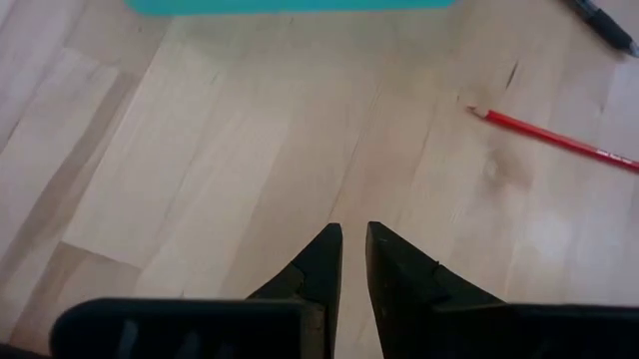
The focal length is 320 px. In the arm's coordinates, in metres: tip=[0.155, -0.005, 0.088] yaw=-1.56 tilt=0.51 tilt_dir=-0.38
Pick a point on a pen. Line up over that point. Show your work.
Pen: at (606, 28)
Going straight down, the gripper lands at: (304, 230)
Offset right in the picture ≈ 0.259 m
Offset up in the picture ≈ 0.172 m
Picture right, in the arm's axes = (cos(yaw), sin(yaw)) = (cos(-1.56), sin(-1.56)) = (0.011, -1.000)
Picture up, in the arm's axes = (-sin(yaw), cos(yaw)) = (1.000, 0.011)
Move = offset right * picture right + offset up * picture up = 0.259 * (0.011, -1.000) + 0.172 * (1.000, 0.011) = (0.175, -0.257) m
Goal = tip + move = (0.155, -0.005) + (0.175, -0.257) = (0.330, -0.262) m
Distance to move = sqrt(0.175^2 + (-0.257)^2) = 0.311 m
Lined up before moving (within 0.02 m)? 0.311 >= 0.02, so no
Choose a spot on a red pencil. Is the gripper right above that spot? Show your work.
Red pencil: at (502, 120)
Going straight down, the gripper lands at: (304, 230)
Offset right in the picture ≈ 0.155 m
Offset up in the picture ≈ 0.085 m
Picture right, in the arm's axes = (cos(yaw), sin(yaw)) = (cos(-1.56), sin(-1.56)) = (0.011, -1.000)
Picture up, in the arm's axes = (-sin(yaw), cos(yaw)) = (1.000, 0.011)
Move = offset right * picture right + offset up * picture up = 0.155 * (0.011, -1.000) + 0.085 * (1.000, 0.011) = (0.087, -0.154) m
Goal = tip + move = (0.155, -0.005) + (0.087, -0.154) = (0.242, -0.159) m
Distance to move = sqrt(0.087^2 + (-0.154)^2) = 0.177 m
Lined up (within 0.02 m)? 0.177 >= 0.02, so no
